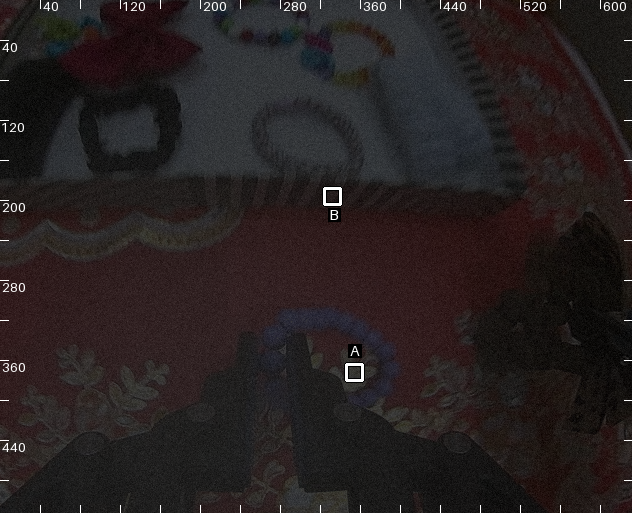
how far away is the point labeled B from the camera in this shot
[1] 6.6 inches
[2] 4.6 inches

1

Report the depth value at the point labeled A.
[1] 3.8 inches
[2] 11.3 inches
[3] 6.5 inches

3

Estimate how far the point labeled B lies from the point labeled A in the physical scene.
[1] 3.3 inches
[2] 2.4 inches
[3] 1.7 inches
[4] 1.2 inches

1

